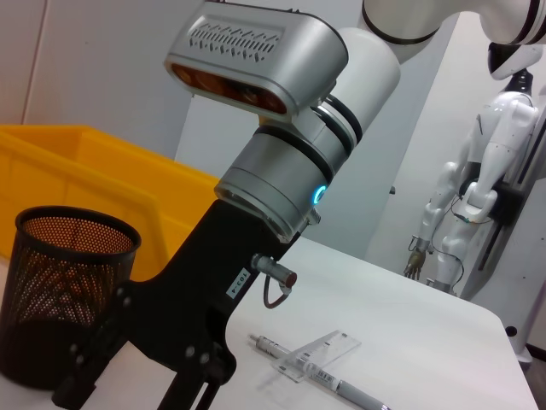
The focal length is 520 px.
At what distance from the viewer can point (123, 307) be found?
10.71 inches

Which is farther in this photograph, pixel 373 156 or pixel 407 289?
pixel 373 156

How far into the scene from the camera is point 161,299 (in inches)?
10.62

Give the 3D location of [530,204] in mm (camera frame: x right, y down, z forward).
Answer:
(977, -9, 1953)

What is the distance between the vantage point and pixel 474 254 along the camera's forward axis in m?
2.033

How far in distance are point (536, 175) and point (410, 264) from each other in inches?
29.80

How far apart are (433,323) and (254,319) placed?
0.276m

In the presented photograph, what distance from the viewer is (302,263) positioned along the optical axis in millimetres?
752

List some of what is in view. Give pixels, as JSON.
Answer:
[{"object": "black mesh pen holder", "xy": [69, 291]}]

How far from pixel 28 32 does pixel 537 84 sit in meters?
2.393

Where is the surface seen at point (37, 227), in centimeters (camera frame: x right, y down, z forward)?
(-16.7, 1.5, 38.0)

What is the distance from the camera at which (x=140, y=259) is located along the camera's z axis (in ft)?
1.452

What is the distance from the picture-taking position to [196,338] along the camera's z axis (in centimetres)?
26.1

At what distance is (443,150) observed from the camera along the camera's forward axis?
2.618 meters

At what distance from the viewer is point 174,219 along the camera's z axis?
568 mm

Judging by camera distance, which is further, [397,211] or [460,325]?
[397,211]

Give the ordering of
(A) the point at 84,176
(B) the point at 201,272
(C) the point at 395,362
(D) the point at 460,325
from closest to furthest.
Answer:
1. (B) the point at 201,272
2. (A) the point at 84,176
3. (C) the point at 395,362
4. (D) the point at 460,325

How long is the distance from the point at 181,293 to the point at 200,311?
0.047ft
